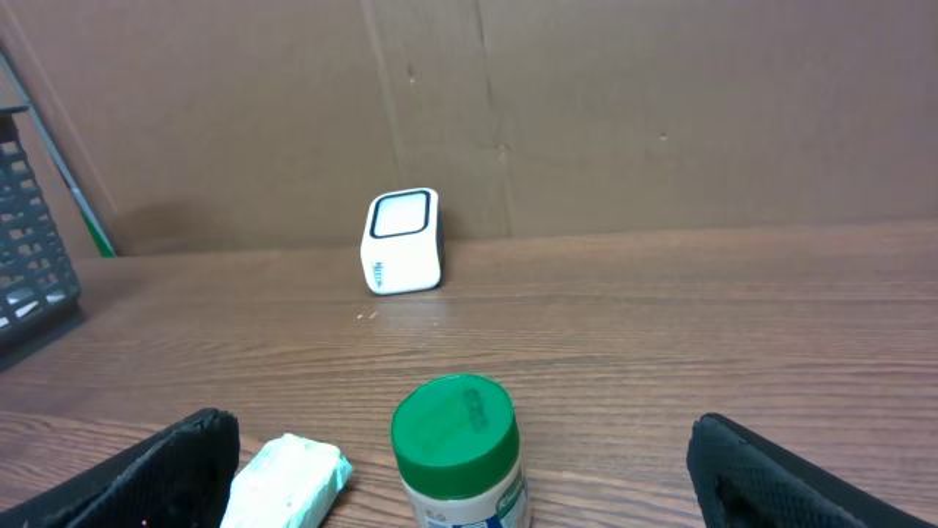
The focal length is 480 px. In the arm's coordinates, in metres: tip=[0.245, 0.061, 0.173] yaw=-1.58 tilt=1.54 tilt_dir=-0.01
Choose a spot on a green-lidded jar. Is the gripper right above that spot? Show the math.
Green-lidded jar: at (455, 424)
Going straight down, the gripper lands: below the image
Error right in the image ≈ -0.023 m
Error up in the image ≈ 0.111 m
Image right, in the arm's axes = (cos(yaw), sin(yaw)) = (cos(-1.58), sin(-1.58)) = (-0.009, -1.000)
Image up, in the arm's axes = (-sin(yaw), cos(yaw)) = (1.000, -0.009)
Move = error right × image right + error up × image up = -0.023 × (-0.009, -1.000) + 0.111 × (1.000, -0.009) = (0.111, 0.022) m
Target = tip + move = (0.245, 0.061) + (0.111, 0.022) = (0.356, 0.083) m
Length of the move = √(0.111² + 0.022²) = 0.113 m
Lined up (within 0.02 m)? 0.113 ≥ 0.02, so no
